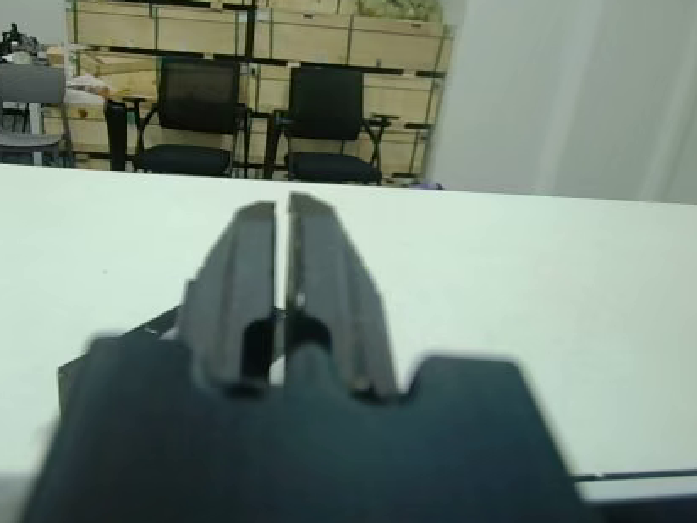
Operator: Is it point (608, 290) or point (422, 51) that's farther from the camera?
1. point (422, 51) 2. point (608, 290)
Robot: 1. point (422, 51)
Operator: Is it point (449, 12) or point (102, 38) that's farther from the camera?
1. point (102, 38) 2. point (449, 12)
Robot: 2. point (449, 12)
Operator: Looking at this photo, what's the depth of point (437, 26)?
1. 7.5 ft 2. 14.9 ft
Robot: 1. 7.5 ft
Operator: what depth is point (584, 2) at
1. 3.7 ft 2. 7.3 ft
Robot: 2. 7.3 ft
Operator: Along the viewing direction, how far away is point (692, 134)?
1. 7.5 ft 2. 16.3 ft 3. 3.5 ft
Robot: 1. 7.5 ft
